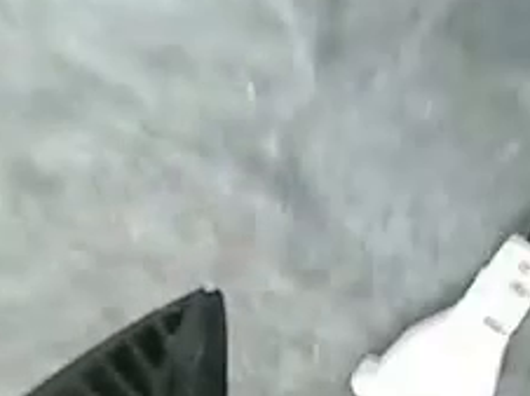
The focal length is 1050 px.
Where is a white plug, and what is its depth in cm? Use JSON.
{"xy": [430, 385], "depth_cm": 18.5}
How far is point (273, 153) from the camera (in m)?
0.19
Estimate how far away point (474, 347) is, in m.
0.19
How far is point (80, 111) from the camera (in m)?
0.19
